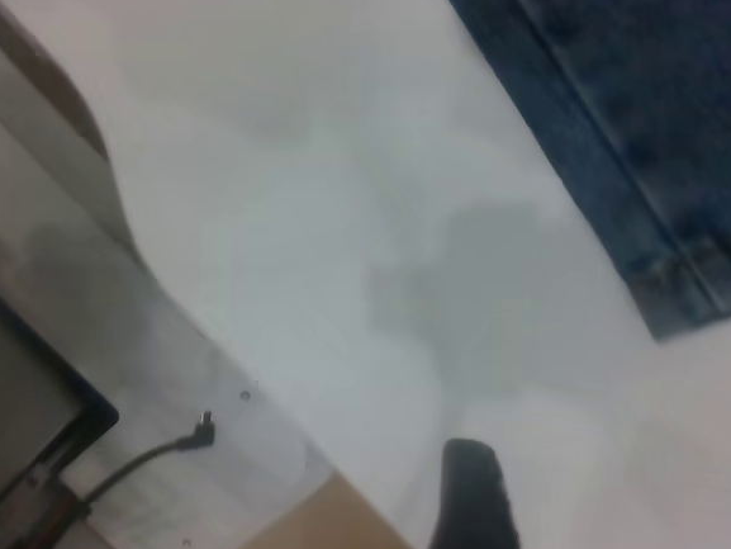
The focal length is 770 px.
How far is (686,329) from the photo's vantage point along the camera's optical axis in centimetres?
22.6

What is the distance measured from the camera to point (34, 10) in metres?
0.23

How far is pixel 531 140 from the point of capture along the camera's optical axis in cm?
21.6

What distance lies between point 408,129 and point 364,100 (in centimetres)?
1.5

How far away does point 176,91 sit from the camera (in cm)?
22.7

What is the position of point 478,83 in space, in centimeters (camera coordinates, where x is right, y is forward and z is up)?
(3.1, 21.3, 5.2)

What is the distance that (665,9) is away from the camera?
20.1 cm

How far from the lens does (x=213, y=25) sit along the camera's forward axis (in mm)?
220

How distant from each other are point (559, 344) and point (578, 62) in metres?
0.08

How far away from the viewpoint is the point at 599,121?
21.2cm

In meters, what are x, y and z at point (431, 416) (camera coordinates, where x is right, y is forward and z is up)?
(0.021, 0.246, -0.045)

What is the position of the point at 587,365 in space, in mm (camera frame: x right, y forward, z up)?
(67, 234, -28)

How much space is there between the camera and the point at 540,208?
0.726ft

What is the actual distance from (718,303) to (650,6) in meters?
0.08

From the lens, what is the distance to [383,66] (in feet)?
0.71

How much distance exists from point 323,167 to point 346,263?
1.17 inches

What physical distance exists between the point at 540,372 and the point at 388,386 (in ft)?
0.15

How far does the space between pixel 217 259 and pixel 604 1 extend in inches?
5.20
